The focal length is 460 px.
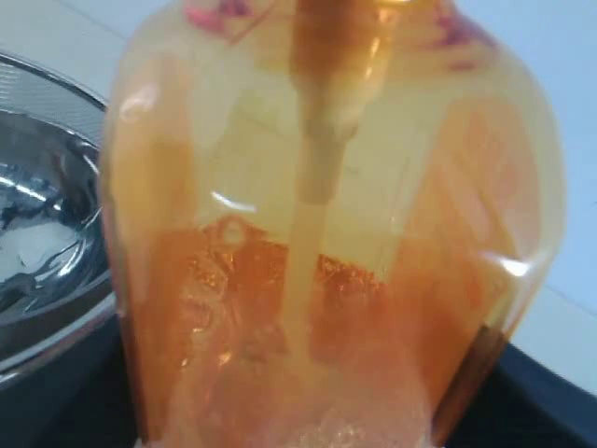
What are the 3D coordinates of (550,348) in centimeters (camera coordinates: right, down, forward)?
(22.3, 12.7, 40.9)

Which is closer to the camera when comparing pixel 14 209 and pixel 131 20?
pixel 14 209

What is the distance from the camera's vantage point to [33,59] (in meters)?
0.411

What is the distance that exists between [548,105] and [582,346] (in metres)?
0.225

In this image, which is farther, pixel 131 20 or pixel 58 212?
pixel 131 20

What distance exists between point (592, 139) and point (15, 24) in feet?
1.769

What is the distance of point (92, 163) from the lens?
0.239 m

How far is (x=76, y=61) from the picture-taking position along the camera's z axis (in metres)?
0.441

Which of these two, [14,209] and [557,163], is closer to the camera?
[14,209]

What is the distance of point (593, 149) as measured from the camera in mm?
402

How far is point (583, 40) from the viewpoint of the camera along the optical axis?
369 mm

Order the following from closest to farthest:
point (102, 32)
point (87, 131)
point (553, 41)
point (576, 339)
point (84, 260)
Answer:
point (84, 260), point (87, 131), point (553, 41), point (576, 339), point (102, 32)

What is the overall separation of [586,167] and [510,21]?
5.74 inches

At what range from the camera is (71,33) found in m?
0.477

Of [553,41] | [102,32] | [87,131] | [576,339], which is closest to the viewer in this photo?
[87,131]

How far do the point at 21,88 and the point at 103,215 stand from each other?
0.095m

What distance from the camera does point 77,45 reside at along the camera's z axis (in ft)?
1.522

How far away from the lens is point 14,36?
42.8 cm

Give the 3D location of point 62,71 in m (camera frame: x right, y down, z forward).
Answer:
(-0.210, -0.119, 0.416)

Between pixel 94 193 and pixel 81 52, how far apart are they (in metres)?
0.287

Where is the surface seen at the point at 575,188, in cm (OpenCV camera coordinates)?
(25.3, -1.5, 42.2)

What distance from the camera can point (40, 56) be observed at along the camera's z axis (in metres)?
0.420

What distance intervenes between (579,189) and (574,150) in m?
0.038
